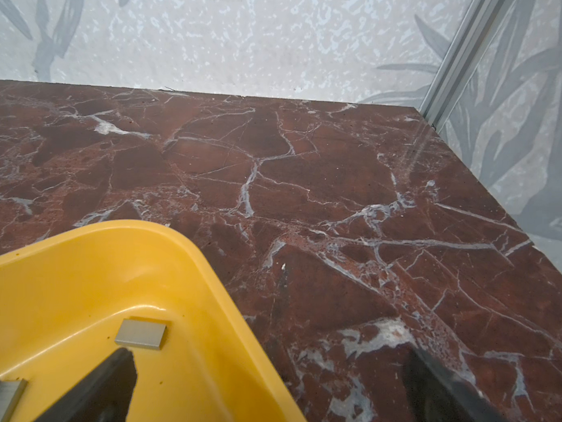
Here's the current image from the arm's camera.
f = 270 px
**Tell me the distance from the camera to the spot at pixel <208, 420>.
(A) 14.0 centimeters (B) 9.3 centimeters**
A

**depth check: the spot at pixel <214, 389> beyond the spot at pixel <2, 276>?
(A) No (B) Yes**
B

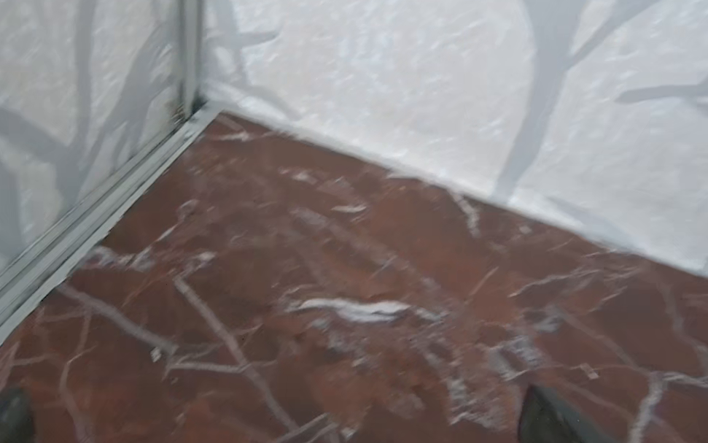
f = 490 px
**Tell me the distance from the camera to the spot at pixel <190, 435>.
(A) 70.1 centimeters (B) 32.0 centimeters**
B

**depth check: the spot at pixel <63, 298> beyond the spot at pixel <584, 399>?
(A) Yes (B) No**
B

